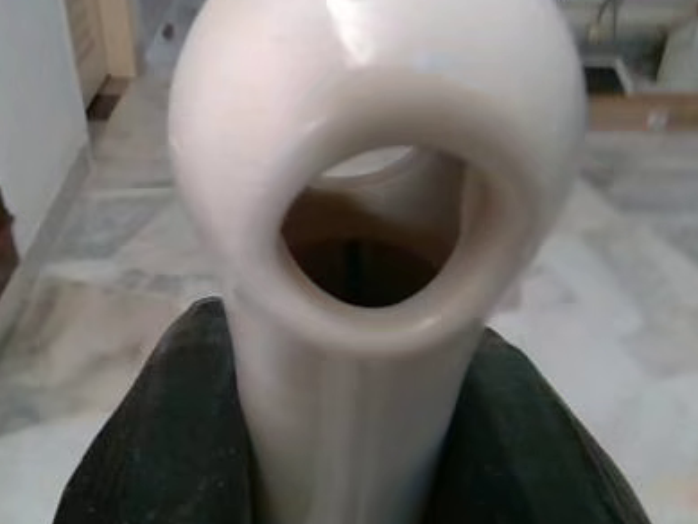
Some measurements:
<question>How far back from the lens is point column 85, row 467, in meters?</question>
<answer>0.071 m</answer>
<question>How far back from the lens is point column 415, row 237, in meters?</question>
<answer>0.064 m</answer>
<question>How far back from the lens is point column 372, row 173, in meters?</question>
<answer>0.063 m</answer>
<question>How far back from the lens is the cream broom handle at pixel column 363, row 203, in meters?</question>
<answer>0.064 m</answer>
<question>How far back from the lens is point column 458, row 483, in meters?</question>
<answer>0.077 m</answer>
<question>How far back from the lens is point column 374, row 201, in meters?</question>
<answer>0.064 m</answer>
